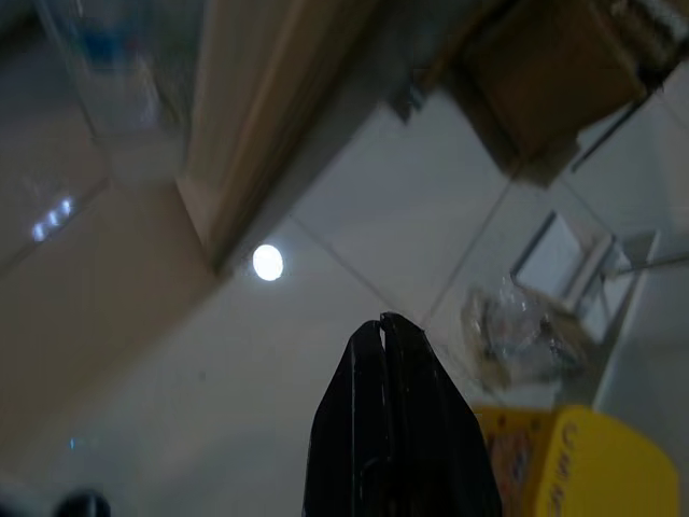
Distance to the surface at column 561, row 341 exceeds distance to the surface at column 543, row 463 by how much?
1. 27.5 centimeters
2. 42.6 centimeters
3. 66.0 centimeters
2.

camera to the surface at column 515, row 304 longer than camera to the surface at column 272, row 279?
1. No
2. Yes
2.

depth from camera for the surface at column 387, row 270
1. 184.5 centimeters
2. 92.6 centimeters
2.

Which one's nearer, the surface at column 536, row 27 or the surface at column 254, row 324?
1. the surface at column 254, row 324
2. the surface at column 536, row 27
1.

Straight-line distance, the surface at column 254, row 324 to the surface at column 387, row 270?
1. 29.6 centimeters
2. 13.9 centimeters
1.

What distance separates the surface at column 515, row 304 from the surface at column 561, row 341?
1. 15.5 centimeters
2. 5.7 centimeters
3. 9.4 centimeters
1.

